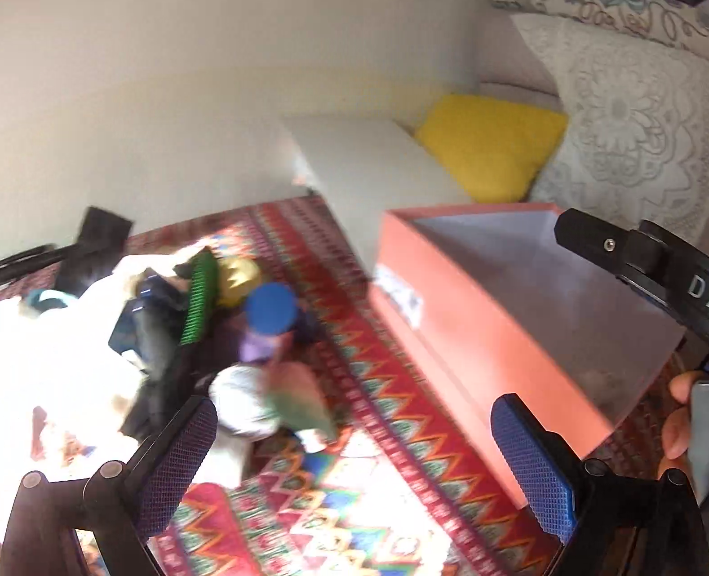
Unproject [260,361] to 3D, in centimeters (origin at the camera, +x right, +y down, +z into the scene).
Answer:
(-9.3, 7.2, 26.4)

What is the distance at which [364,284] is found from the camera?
47.0cm

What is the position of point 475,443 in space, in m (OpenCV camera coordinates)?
(0.125, 0.161, 0.245)

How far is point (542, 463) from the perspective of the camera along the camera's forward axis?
5.8 cm

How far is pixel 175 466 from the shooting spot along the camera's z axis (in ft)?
0.199

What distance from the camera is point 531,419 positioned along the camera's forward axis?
0.246 feet

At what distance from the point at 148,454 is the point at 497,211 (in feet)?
1.363

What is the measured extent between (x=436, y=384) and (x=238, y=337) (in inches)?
8.76

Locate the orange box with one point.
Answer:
(450,349)

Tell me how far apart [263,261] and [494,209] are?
0.400m

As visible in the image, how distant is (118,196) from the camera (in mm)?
526

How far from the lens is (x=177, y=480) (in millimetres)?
60

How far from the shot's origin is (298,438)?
260mm

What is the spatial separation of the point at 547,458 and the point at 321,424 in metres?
0.218

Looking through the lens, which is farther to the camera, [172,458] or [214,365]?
[214,365]

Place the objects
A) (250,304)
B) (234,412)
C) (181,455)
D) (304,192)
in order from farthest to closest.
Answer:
(304,192) → (250,304) → (234,412) → (181,455)

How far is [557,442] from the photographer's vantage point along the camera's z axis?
6.2 cm

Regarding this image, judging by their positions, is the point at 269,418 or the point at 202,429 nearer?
the point at 202,429
